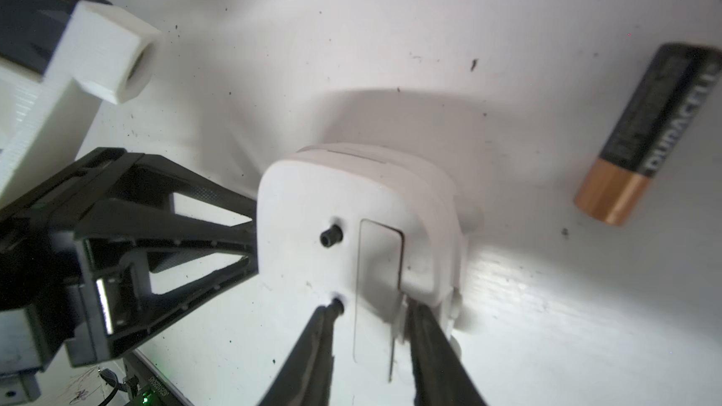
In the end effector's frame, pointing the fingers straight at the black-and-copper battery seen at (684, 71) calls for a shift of 7.9 centimetres right and 7.5 centimetres up.
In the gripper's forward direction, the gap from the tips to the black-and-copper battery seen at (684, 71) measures 1.0 centimetres.
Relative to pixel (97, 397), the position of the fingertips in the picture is higher.
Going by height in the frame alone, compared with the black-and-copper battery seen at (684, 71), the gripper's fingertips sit lower.
